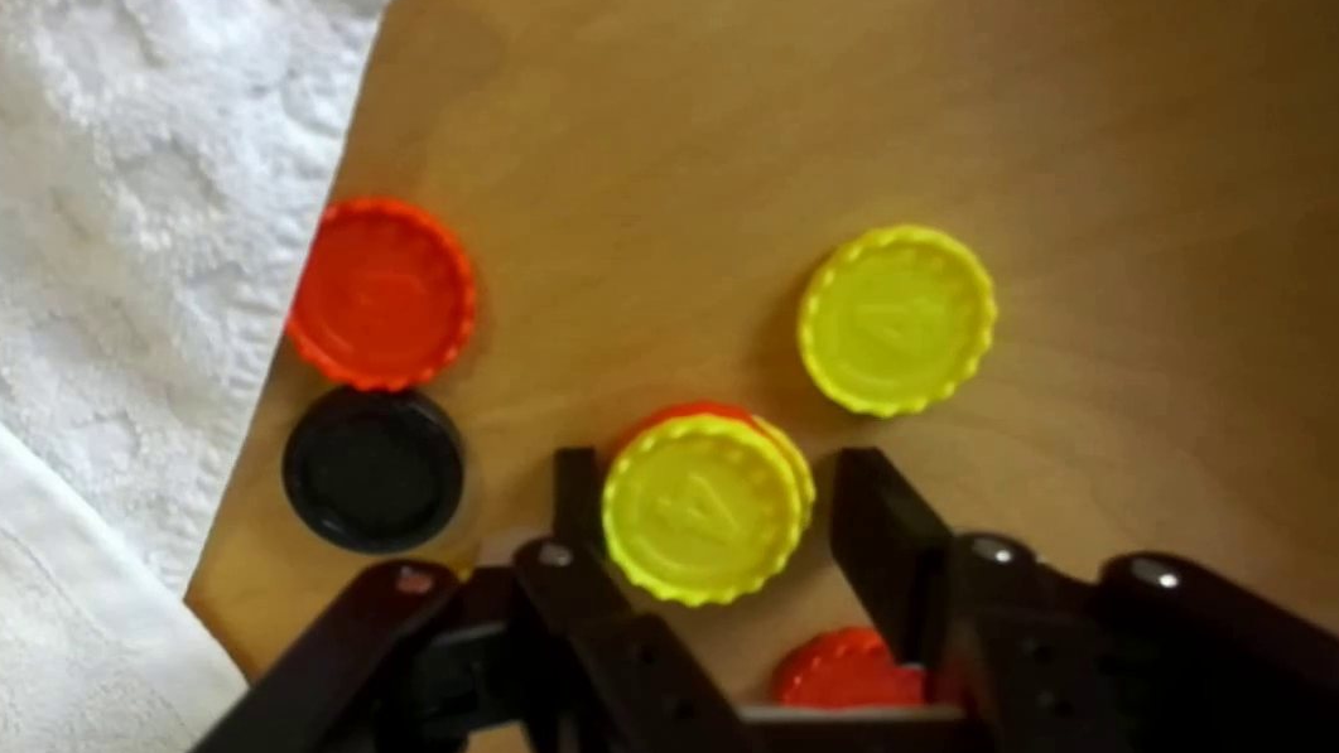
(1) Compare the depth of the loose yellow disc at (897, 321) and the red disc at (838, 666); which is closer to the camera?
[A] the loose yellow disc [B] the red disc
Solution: A
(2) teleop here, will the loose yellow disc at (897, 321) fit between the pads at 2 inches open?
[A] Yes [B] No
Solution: A
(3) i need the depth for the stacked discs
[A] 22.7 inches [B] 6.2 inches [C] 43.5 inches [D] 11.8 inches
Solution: B
